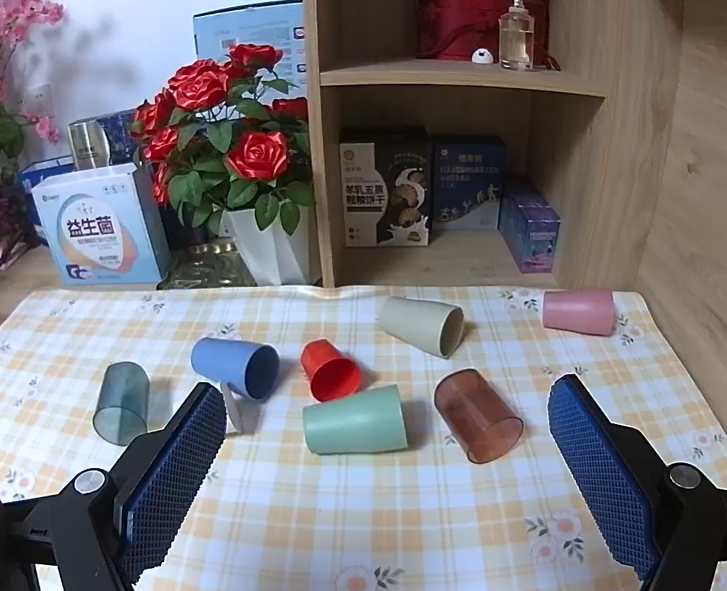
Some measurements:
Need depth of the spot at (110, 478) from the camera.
0.074 m.
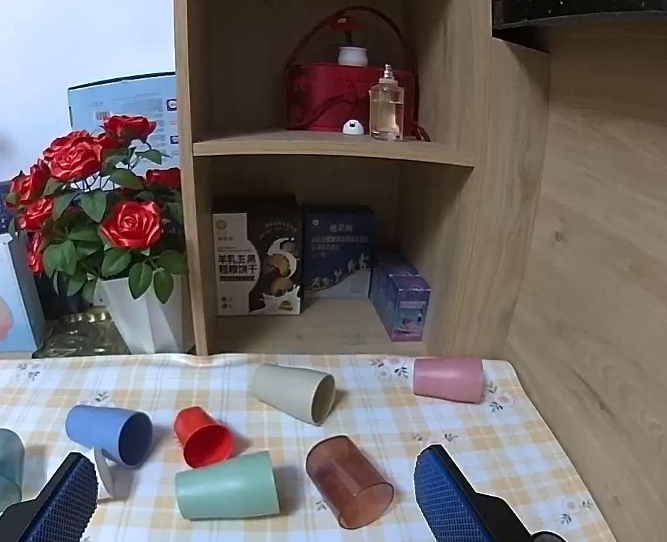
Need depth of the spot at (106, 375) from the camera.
0.635 m.
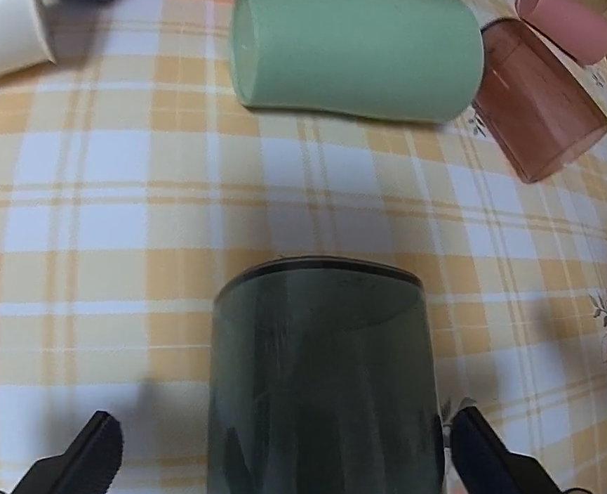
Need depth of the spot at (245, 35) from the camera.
0.166 m.
